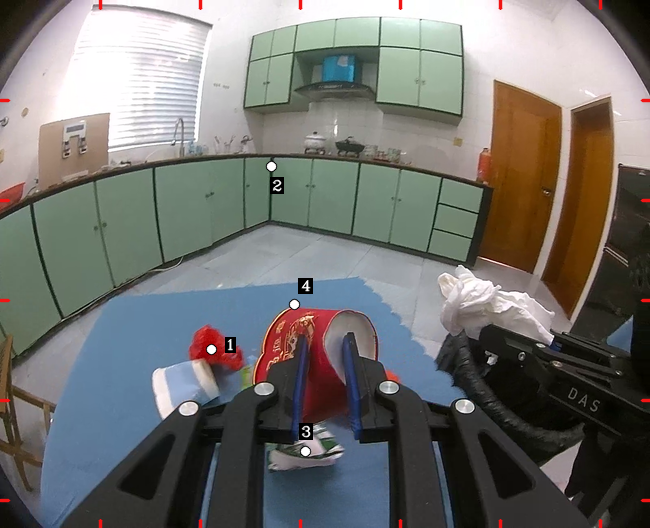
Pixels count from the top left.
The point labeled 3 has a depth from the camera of 177 millimeters.
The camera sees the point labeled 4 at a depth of 440 millimeters.
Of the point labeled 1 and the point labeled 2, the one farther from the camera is the point labeled 2.
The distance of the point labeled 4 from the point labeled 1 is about 207 millimeters.
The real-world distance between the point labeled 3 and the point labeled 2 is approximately 2526 millimeters.
